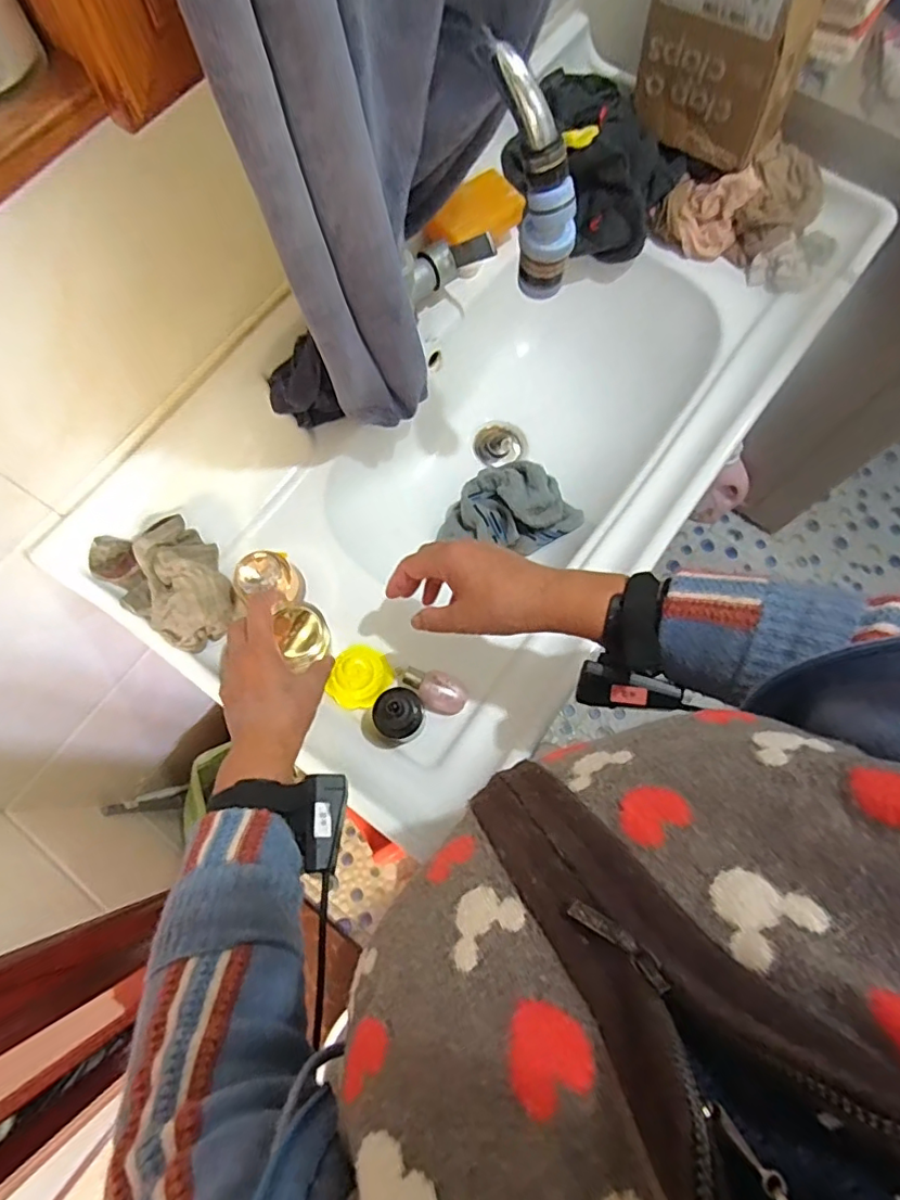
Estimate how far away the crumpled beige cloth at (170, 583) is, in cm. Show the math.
Opposite edges: (97, 537), (218, 640)
Real size ≈ 15.5 cm
Apparent size = sqrt((218 - 97)^2 + (640 - 537)^2) = 159 px
Focal length ≈ 610 px
Depth = focal length * real size / apparent size = 610 * 15.5 / 159 = 59.5 cm
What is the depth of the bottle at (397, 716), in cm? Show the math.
Opposite edges: (398, 686), (398, 745)
Real size ≈ 5.3 cm
Apparent size = 745 - 686 = 59 px
Depth = focal length * real size / apparent size = 610 * 5.3 / 59 = 54.8 cm
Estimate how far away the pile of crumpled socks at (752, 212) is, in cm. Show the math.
Opposite edges: (651, 236), (828, 236)
Real size ≈ 21.2 cm
Apparent size = 828 - 651 = 177 px
Depth = focal length * real size / apparent size = 610 * 21.2 / 177 = 73.1 cm
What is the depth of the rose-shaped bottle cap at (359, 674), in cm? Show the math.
Opposite edges: (381, 652), (335, 703)
Real size ≈ 6.8 cm
Apparent size = sqrt((381 - 335)^2 + (703 - 652)^2) = 69 px
Depth = focal length * real size / apparent size = 610 * 6.8 / 69 = 60.1 cm
